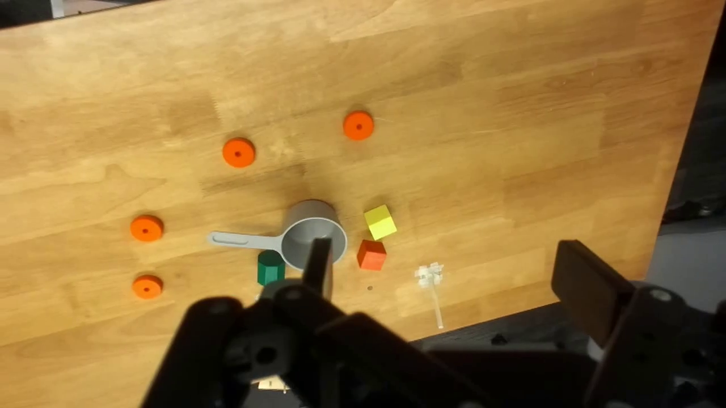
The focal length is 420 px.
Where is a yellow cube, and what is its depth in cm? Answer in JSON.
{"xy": [379, 220], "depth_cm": 56.7}
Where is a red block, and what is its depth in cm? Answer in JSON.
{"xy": [371, 253], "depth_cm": 59.0}
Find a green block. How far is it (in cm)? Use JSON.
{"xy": [270, 264], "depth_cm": 56.1}
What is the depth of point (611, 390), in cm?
7.3
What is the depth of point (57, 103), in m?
0.44
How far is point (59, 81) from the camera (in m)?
0.43
